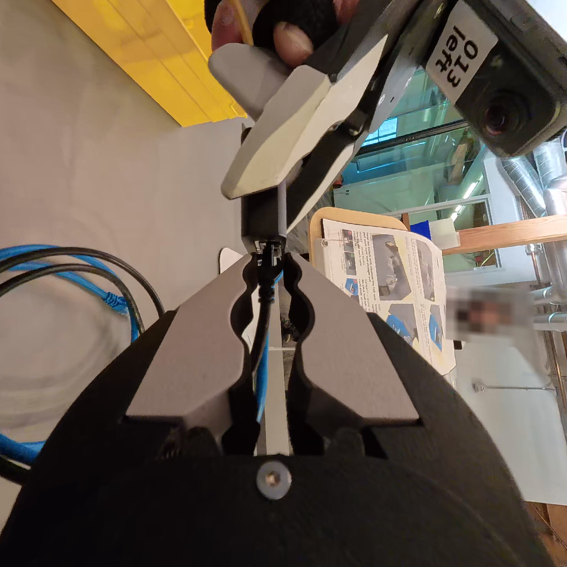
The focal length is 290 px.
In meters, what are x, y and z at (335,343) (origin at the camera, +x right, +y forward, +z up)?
(0.014, 0.083, -0.017)

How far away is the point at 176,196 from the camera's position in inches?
15.64

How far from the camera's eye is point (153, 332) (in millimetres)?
83

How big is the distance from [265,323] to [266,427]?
53.6cm

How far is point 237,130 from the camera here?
63.0 centimetres

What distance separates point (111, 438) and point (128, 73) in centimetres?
41.7

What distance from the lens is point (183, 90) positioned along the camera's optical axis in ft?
1.166

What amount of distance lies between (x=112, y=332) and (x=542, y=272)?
4.496 m

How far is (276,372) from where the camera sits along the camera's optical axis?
686 mm

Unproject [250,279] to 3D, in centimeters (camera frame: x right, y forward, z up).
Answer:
(-1.4, 11.7, 0.2)

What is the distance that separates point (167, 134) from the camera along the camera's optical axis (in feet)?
1.287

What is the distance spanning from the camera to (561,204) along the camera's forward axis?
2613 millimetres

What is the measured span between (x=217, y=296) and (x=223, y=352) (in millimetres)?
26

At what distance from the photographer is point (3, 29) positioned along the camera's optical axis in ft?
0.695

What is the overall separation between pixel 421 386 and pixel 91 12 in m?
0.399

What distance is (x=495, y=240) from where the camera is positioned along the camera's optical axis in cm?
252.8

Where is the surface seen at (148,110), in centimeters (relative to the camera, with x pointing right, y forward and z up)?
(-17.6, 36.1, 22.2)

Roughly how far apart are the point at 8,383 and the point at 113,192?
195 mm
